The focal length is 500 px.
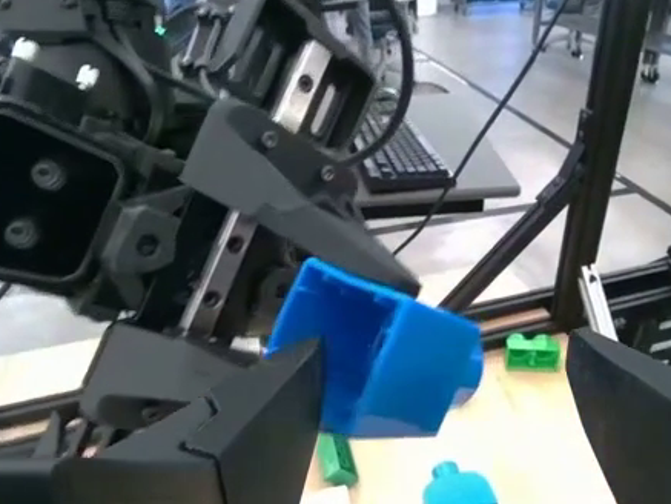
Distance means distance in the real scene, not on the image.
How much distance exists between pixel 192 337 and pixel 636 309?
651 millimetres

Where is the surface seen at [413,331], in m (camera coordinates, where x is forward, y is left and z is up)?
(0.111, -0.018, -0.018)

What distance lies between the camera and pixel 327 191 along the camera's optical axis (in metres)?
0.176

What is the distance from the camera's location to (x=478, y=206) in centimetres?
87.8

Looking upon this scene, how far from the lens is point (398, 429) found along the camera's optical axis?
0.117 m

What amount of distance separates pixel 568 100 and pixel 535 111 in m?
0.397

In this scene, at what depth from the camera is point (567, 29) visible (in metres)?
4.748

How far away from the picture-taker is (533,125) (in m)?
3.452

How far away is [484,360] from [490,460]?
14.4 cm

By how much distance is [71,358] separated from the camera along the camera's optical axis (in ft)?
2.230

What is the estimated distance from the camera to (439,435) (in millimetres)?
518

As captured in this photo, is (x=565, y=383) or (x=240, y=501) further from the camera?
(x=565, y=383)

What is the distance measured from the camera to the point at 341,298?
4.77 inches

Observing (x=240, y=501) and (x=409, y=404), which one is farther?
(x=409, y=404)

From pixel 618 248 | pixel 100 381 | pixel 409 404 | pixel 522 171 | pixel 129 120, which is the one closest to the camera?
pixel 409 404

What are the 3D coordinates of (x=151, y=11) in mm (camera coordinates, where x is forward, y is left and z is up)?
(219, 76, 100)

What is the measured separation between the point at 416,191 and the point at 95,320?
0.715 metres

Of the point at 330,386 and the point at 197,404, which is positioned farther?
the point at 330,386

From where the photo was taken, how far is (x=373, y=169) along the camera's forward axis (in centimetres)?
85.8

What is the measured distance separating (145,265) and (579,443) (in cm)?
49.2

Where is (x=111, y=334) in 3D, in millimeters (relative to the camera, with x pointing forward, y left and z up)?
(150, 63, -24)

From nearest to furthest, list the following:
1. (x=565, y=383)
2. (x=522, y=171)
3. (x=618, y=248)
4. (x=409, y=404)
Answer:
(x=409, y=404) → (x=565, y=383) → (x=618, y=248) → (x=522, y=171)

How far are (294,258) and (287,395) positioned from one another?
11.7 cm
